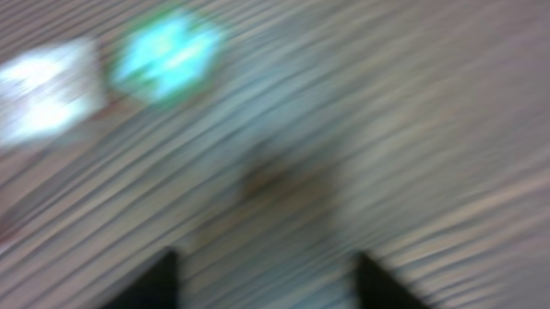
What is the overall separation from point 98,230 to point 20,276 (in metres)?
0.044

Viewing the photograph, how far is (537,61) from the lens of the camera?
0.148 meters

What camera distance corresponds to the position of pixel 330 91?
147 millimetres

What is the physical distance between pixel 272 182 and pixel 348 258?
53mm

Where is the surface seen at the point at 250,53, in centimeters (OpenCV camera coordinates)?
(-1.2, -5.0, 14.7)

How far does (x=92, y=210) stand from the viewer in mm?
146

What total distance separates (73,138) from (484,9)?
0.214 metres

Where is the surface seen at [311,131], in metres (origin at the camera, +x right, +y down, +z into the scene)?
(0.018, -0.011, 0.147)

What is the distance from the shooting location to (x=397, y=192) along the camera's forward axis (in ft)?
0.484

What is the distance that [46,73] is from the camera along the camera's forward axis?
0.479 feet

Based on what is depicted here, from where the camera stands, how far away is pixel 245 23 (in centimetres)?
14.7

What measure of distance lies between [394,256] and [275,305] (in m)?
0.064

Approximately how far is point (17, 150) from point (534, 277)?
264mm

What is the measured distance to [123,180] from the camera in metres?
0.147

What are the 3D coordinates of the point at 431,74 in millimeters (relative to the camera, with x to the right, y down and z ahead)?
(78, -40, 148)

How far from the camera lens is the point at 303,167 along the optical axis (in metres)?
0.147

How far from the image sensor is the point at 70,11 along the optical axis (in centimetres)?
14.8

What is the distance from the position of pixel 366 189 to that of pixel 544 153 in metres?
0.091
